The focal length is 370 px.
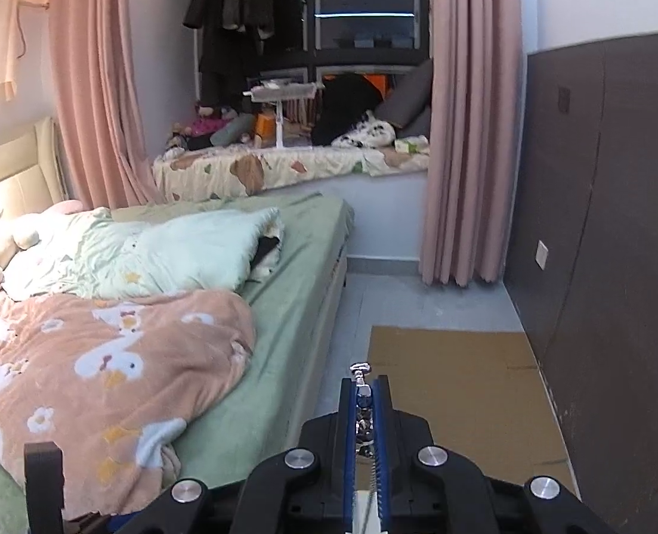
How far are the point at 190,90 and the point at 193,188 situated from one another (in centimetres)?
102.9

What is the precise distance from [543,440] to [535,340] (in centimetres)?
48.2

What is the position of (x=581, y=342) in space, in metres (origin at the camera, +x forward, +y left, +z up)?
(0.928, -0.782, -0.225)

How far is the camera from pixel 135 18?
1578mm

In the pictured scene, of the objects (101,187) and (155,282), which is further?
(101,187)

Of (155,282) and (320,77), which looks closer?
(155,282)

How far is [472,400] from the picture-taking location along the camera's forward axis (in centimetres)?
115.2

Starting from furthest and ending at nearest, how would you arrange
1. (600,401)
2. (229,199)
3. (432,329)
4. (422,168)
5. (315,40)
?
(315,40) → (229,199) → (422,168) → (432,329) → (600,401)

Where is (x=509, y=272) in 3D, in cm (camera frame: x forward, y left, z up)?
(174.8, -93.4, -1.7)

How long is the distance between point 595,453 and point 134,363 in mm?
1167

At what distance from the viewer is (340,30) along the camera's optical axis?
2.30m

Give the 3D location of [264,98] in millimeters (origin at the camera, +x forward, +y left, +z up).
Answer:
(1773, 351, 889)

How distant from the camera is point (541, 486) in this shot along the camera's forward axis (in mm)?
59

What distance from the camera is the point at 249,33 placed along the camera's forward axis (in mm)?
2009

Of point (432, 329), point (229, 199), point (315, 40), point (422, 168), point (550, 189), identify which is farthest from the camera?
point (315, 40)

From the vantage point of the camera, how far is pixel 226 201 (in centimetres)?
182.7

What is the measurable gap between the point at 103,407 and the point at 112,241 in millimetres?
833

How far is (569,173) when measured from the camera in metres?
1.06

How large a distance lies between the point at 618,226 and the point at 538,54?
0.94m

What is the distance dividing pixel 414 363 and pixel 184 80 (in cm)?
241.6

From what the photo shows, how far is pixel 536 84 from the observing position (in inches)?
50.43

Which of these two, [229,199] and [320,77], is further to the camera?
[320,77]

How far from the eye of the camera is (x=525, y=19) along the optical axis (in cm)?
125.1
